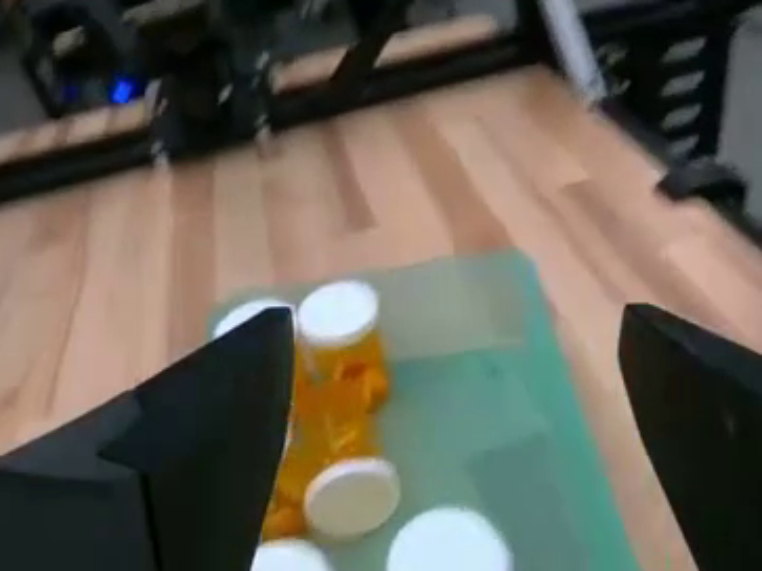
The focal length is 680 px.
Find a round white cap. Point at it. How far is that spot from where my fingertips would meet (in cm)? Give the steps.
Where the fingertips would meet: pixel (465, 338), depth ~ 11.0 cm
Round white cap: pixel (351, 494), depth ~ 32.4 cm
Forward = object depth - fingertip depth = 32.4 - 11.0 = 21.4 cm
Right of the fingertips ~ -3.4 cm
Down from the fingertips ~ 11.2 cm
Distance = sqrt(forward**2 + right**2 + down**2) = sqrt(21.4**2 + (-3.4)**2 + 11.2**2) = 24.4 cm
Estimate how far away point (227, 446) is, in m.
0.078
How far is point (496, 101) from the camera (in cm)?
71.8
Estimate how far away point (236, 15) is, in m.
0.490
